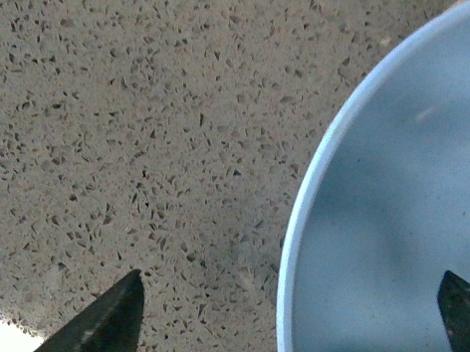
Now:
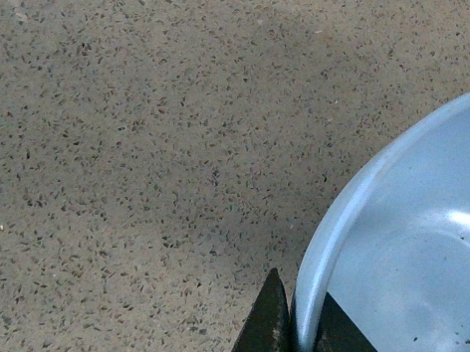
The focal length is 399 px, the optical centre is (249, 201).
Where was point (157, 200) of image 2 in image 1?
out of view
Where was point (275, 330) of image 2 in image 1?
on the gripper
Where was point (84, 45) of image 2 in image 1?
out of view
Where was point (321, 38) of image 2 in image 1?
out of view
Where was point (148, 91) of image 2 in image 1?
out of view
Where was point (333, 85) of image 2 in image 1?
out of view
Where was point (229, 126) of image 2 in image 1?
out of view
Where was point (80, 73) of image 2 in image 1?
out of view
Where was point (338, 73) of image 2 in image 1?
out of view
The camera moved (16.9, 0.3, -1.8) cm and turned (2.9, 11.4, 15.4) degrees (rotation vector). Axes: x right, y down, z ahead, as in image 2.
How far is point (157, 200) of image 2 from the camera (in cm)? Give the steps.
Match in image 1: out of view, so can't triangulate
Depth by eye ~ 18.2 cm
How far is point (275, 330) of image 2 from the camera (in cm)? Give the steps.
Match in image 1: it moves with the camera, so can't triangulate
Depth by eye ~ 7.5 cm
